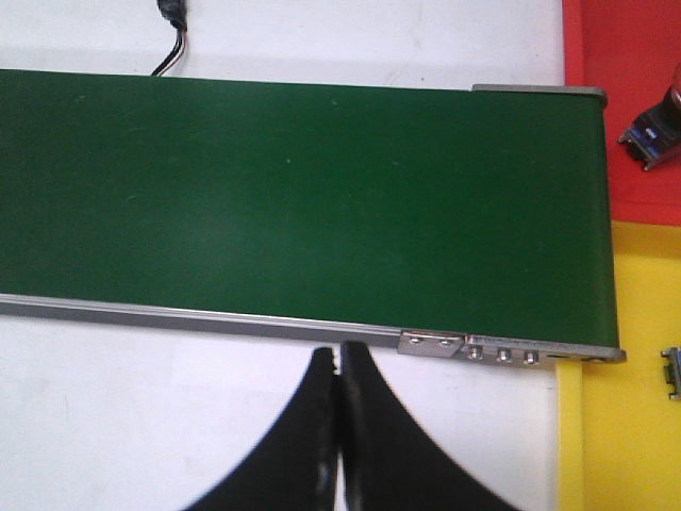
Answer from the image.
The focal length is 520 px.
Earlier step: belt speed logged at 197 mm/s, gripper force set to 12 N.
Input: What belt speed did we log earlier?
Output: The belt speed was logged at 197 mm/s.
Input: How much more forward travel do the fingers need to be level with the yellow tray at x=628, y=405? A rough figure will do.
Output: around 17 cm
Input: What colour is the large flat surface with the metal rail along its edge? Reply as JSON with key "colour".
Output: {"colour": "green"}
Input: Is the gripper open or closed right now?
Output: The gripper looks closed, with its dark fingers together at the bottom of the view.
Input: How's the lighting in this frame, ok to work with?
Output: Bright enough, fairly even
